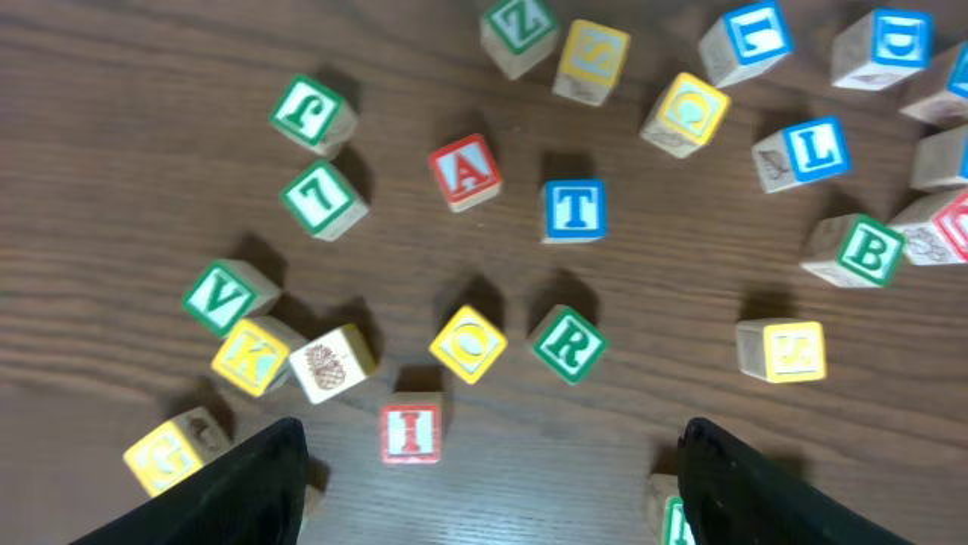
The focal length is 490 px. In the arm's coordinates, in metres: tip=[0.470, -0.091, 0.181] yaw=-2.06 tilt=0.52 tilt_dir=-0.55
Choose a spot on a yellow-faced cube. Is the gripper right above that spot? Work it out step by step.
Yellow-faced cube: at (469, 345)
Where the gripper would land: (474, 357)
Gap right in the image ≈ -0.002 m
Gap up in the image ≈ 0.006 m
Image right, in the arm's axes = (cos(yaw), sin(yaw)) = (cos(-2.06), sin(-2.06)) = (-0.470, -0.883)
Image up, in the arm's axes = (-sin(yaw), cos(yaw)) = (0.883, -0.470)
Move = gap right × image right + gap up × image up = -0.002 × (-0.470, -0.883) + 0.006 × (0.883, -0.470) = (0.006, -0.001) m
New position = tip + move = (0.470, -0.091) + (0.006, -0.001) = (0.476, -0.092) m
Length of the move = √(0.006² + (-0.001)²) = 0.006 m
Lined up (within 0.02 m)? 0.006 < 0.02, so yes
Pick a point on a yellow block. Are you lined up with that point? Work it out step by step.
Yellow block: at (596, 46)
Where the gripper would land: (474, 357)
Gap right in the image ≈ 0.062 m
Gap up in the image ≈ 0.162 m
Image right, in the arm's axes = (cos(yaw), sin(yaw)) = (cos(-2.06), sin(-2.06)) = (-0.470, -0.883)
Image up, in the arm's axes = (-sin(yaw), cos(yaw)) = (0.883, -0.470)
Move = gap right × image right + gap up × image up = 0.062 × (-0.470, -0.883) + 0.162 × (0.883, -0.470) = (0.114, -0.131) m
New position = tip + move = (0.470, -0.091) + (0.114, -0.131) = (0.584, -0.222) m
Length of the move = √(0.114² + (-0.131)²) = 0.174 m
Lined up (within 0.02 m)? 0.174 ≥ 0.02, so no
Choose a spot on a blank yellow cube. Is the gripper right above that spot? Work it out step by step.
Blank yellow cube: at (781, 341)
Where the gripper would land: (474, 357)
Gap right in the image ≈ 0.159 m
Gap up in the image ≈ 0.010 m
Image right, in the arm's axes = (cos(yaw), sin(yaw)) = (cos(-2.06), sin(-2.06)) = (-0.470, -0.883)
Image up, in the arm's axes = (-sin(yaw), cos(yaw)) = (0.883, -0.470)
Move = gap right × image right + gap up × image up = 0.159 × (-0.470, -0.883) + 0.010 × (0.883, -0.470) = (-0.066, -0.145) m
New position = tip + move = (0.470, -0.091) + (-0.066, -0.145) = (0.404, -0.236) m
Length of the move = √((-0.066)² + (-0.145)²) = 0.159 m
Lined up (within 0.02 m)? 0.159 ≥ 0.02, so no
